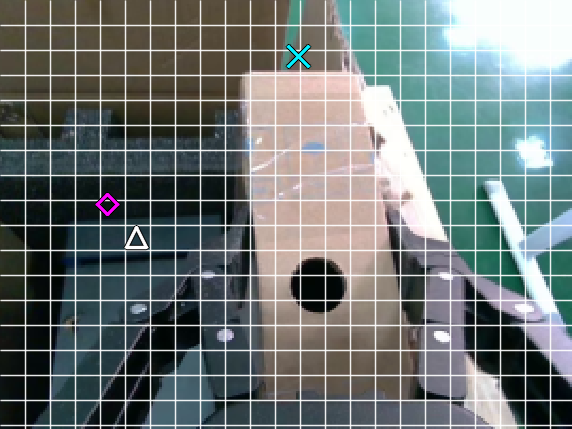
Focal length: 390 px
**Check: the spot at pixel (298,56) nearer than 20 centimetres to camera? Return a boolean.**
False

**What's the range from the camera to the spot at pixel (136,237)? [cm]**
The spot at pixel (136,237) sits about 41.5 centimetres away.

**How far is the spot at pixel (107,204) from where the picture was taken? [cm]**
It's 39.3 centimetres away.

